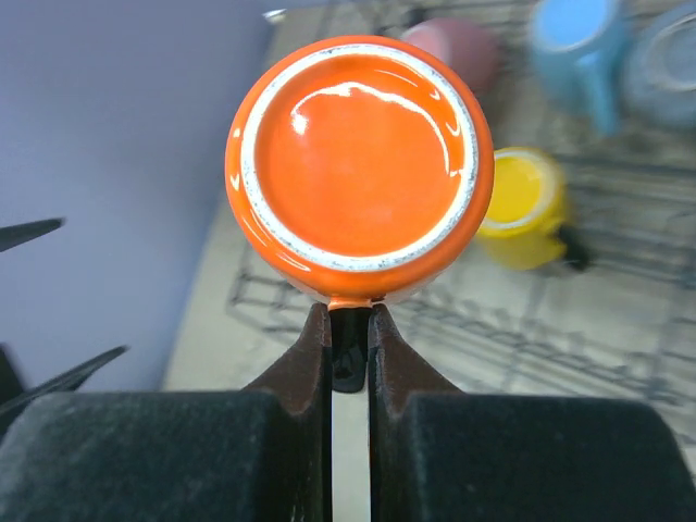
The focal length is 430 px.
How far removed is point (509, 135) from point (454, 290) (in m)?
0.187

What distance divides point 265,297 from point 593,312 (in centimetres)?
43.0

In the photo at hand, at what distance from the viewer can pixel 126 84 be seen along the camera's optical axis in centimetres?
60.0

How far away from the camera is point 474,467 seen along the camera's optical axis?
0.101 feet

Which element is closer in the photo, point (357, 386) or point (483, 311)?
point (357, 386)

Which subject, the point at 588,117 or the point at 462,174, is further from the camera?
the point at 588,117

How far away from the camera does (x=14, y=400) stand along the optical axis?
10.13 inches

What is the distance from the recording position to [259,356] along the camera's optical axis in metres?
0.627

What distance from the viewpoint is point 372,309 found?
13.2 centimetres

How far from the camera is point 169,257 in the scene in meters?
0.720

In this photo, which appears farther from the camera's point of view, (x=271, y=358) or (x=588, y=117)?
(x=271, y=358)

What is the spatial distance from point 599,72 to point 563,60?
0.029 metres

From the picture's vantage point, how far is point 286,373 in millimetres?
86

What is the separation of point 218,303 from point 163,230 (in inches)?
6.03

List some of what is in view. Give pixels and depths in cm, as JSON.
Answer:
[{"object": "orange cup", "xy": [359, 163], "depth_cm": 12.7}]

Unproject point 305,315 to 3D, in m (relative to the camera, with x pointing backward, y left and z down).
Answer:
(-0.593, 0.069, 0.068)

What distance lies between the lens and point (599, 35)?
0.319 m

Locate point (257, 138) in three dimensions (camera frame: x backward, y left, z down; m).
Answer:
(-0.121, 0.028, -0.036)
